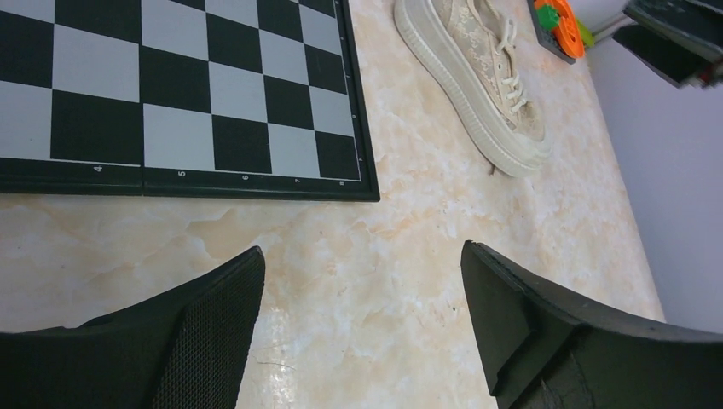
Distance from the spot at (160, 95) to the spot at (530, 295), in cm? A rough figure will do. Around 21 cm, point to point.
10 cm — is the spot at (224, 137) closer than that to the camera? No
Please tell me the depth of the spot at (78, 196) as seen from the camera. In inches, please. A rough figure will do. Roughly 7 in.
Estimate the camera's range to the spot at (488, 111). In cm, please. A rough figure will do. About 39 cm.
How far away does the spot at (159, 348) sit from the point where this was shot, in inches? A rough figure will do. Close to 3 in.
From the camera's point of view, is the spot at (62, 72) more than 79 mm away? Yes
